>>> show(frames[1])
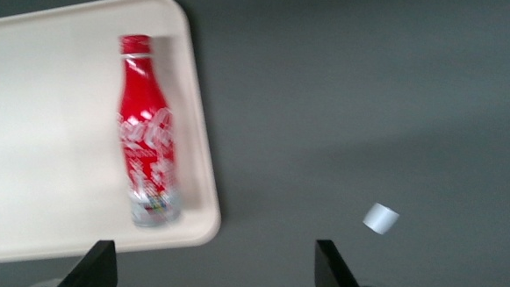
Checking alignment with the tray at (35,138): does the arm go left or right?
left
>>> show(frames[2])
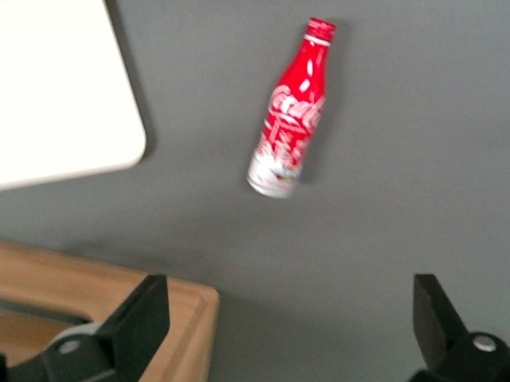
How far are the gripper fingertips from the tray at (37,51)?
439 mm
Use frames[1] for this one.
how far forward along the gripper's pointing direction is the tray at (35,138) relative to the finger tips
218 mm
